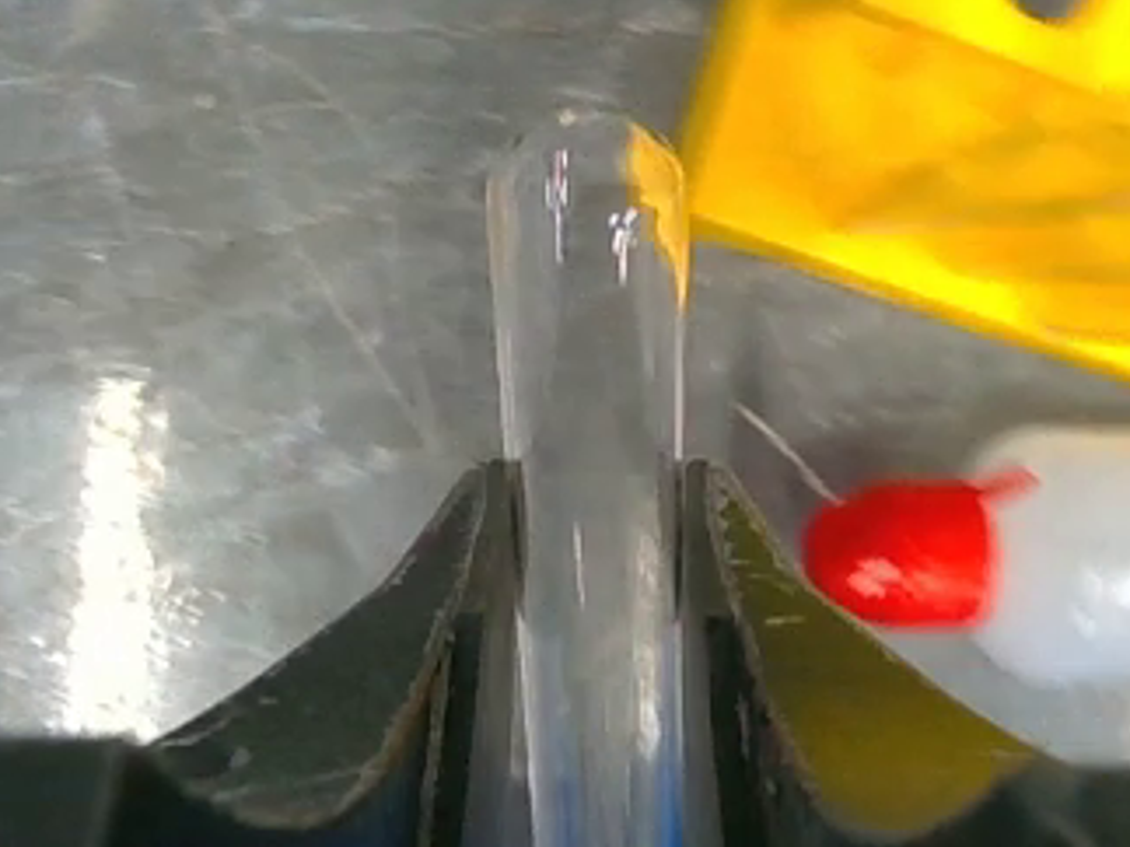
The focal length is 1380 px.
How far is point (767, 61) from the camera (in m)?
0.319
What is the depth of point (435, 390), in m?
0.319
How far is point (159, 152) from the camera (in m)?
0.305
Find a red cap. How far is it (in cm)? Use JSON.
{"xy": [897, 554], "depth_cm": 29.7}
